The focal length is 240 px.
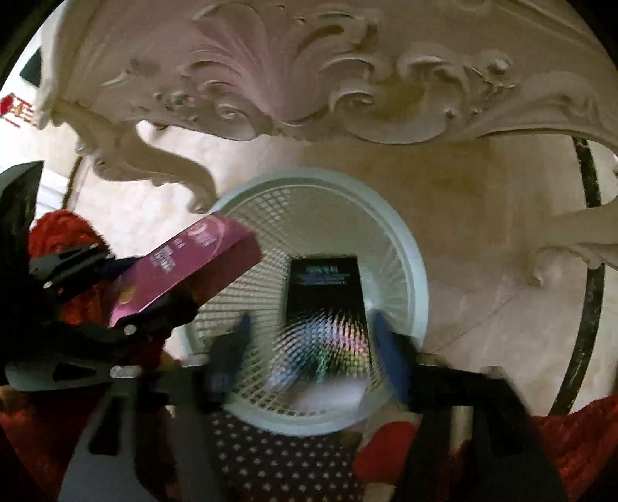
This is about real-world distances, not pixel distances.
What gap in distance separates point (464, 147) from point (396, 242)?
14.86 inches

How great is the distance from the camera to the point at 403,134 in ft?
0.42

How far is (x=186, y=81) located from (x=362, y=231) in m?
0.22

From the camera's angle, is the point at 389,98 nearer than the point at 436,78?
No

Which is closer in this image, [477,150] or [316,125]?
[316,125]

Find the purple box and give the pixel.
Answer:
(185,270)

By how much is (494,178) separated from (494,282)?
8.14 inches

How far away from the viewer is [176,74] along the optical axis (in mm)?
103

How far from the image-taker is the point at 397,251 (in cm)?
18.5

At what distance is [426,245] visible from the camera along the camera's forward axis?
376 mm

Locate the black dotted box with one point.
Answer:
[325,294]

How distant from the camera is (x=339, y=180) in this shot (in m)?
0.20

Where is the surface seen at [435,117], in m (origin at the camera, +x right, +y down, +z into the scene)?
(0.069, -0.076, 0.104)

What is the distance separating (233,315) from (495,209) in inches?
18.81

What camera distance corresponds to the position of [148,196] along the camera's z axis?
25.85 inches

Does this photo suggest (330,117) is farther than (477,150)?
No

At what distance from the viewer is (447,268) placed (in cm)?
35.8

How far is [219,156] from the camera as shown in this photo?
57.8cm

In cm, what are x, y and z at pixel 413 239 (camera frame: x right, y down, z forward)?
(7.7, -1.1, 17.1)
